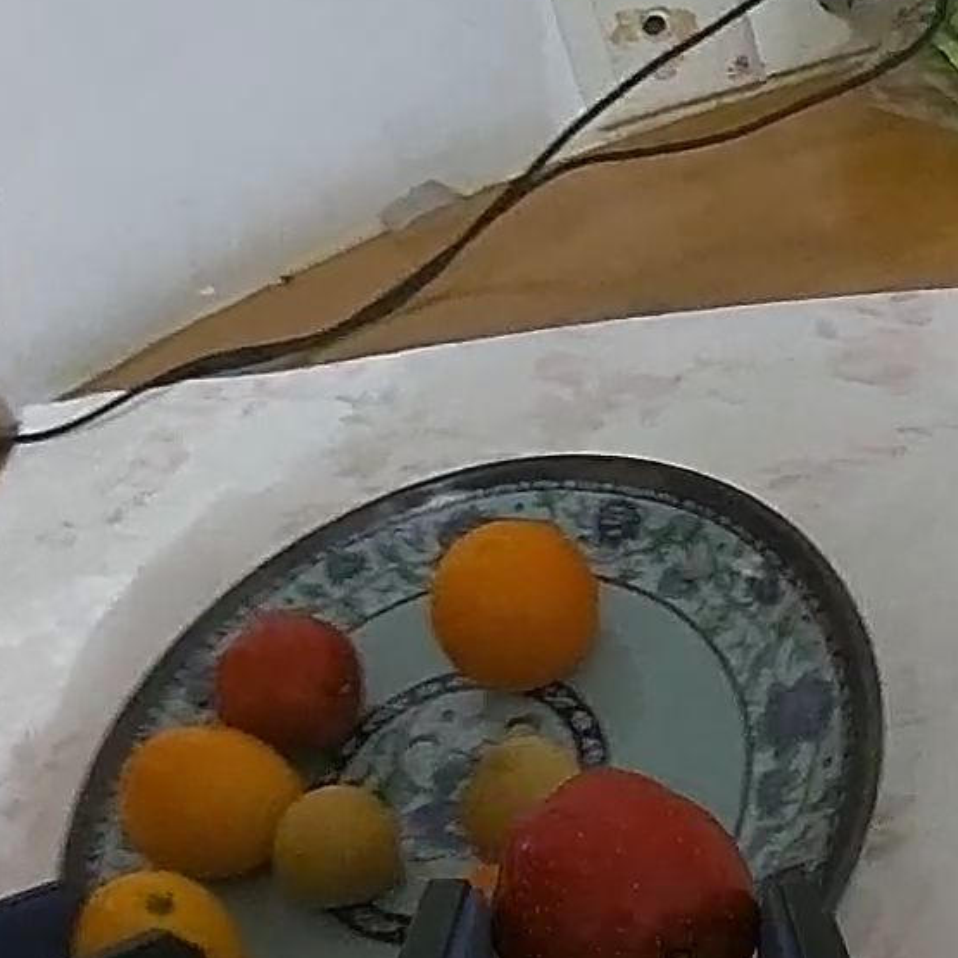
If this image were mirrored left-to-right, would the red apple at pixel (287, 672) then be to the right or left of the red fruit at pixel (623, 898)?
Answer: Right.
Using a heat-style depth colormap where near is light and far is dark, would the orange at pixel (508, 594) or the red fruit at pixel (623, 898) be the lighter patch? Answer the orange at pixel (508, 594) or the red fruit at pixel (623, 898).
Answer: The red fruit.
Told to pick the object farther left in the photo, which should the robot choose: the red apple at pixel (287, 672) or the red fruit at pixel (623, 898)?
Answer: The red apple.
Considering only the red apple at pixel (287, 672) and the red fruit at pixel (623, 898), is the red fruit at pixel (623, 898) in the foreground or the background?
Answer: The foreground.
